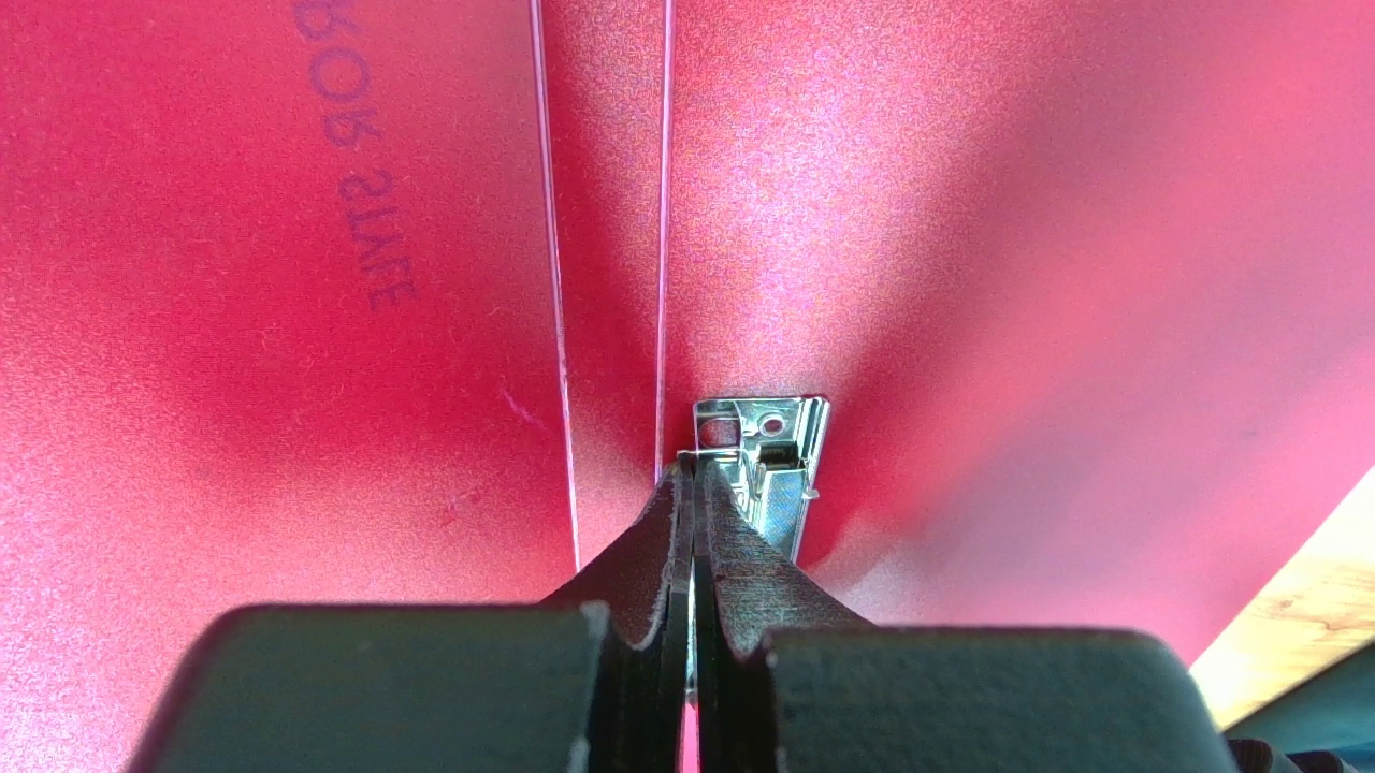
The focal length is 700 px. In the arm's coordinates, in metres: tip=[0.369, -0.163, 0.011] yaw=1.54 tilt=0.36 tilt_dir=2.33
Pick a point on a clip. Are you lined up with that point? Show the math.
Clip: pixel (771, 455)
Spot straight below the gripper: (690, 473)
Offset right in the picture ≈ 0.018 m
Offset up in the picture ≈ 0.002 m
Picture right, in the arm's axes = (cos(yaw), sin(yaw)) = (cos(1.54), sin(1.54)) = (0.031, 1.000)
Picture up, in the arm's axes = (-sin(yaw), cos(yaw)) = (-1.000, 0.031)
Move = offset right × picture right + offset up × picture up = 0.018 × (0.031, 1.000) + 0.002 × (-1.000, 0.031) = (-0.001, 0.018) m
Goal = tip + move = (0.369, -0.163) + (-0.001, 0.018) = (0.368, -0.145) m
Distance to move = √((-0.001)² + 0.018²) = 0.018 m
Lined up (within 0.02 m)? 0.018 < 0.02, so yes
